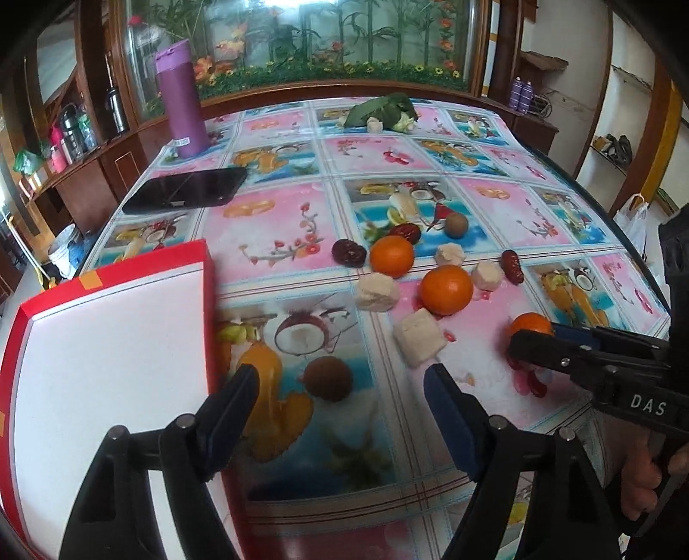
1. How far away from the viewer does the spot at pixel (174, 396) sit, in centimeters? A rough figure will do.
13 centimeters
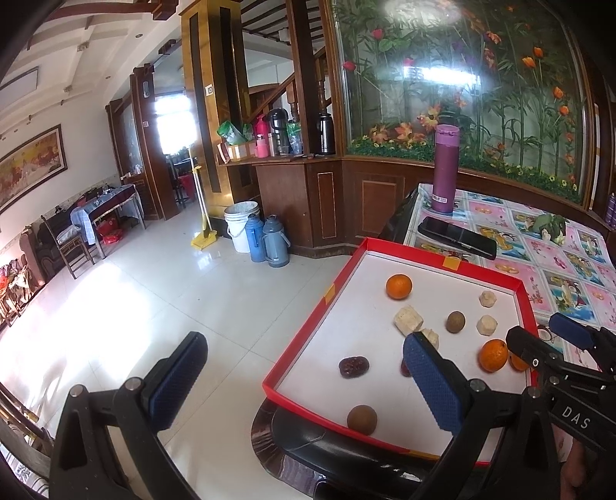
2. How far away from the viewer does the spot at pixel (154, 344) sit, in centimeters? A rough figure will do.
118 centimeters
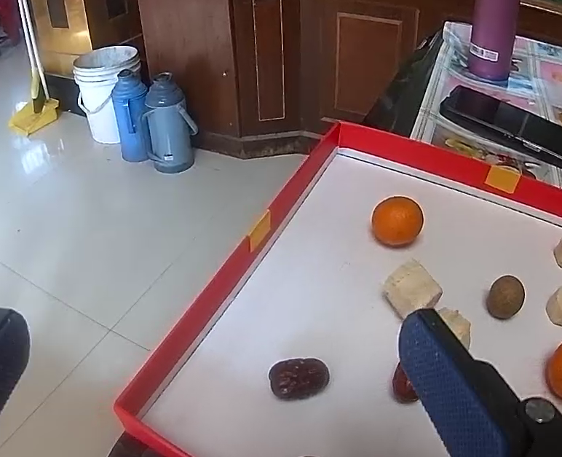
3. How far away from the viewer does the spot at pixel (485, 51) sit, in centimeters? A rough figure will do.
50 centimeters
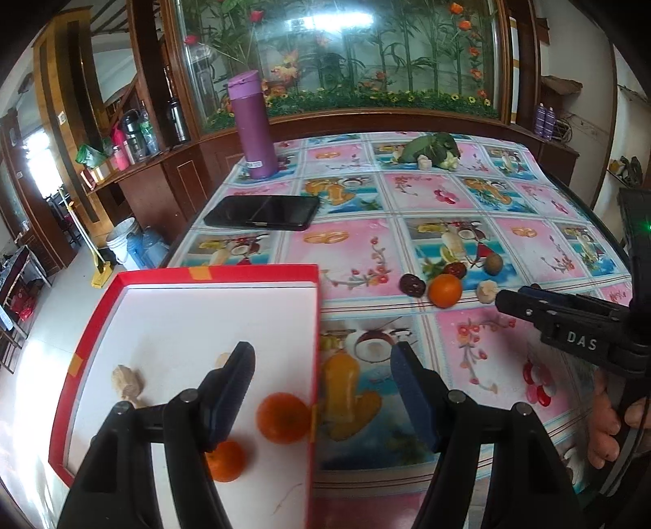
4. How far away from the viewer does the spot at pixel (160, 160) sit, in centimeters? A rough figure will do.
105 centimeters
